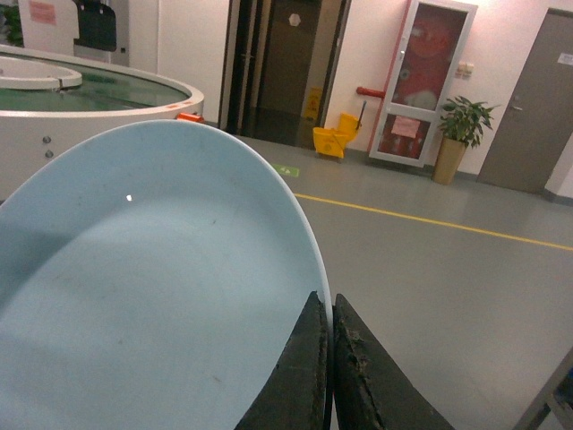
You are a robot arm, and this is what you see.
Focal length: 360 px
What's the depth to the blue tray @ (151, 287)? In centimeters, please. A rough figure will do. approx. 14 centimeters
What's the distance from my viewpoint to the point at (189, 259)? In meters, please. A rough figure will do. approx. 0.14 meters
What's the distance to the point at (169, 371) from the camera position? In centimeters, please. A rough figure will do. approx. 12 centimeters
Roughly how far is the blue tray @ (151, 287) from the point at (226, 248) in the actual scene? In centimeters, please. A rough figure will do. approx. 3 centimeters
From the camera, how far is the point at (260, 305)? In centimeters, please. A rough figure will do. approx. 12 centimeters
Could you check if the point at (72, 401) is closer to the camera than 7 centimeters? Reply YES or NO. NO
